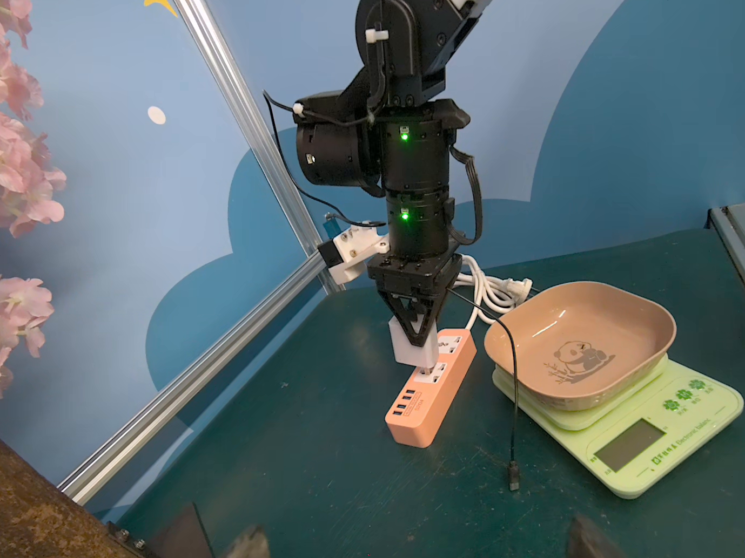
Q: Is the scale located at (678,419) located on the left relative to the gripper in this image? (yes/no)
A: No.
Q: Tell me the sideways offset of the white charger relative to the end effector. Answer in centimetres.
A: Left 0.4 cm.
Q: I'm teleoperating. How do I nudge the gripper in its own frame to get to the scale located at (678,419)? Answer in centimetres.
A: Right 20.8 cm, down 10.6 cm, forward 16.1 cm.
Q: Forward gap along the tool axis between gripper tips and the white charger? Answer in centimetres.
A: ~27.8 cm.
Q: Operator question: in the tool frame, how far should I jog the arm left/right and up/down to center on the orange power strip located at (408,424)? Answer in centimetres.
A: Left 0.7 cm, down 16.5 cm.
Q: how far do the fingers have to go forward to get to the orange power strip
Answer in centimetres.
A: ~22.1 cm.
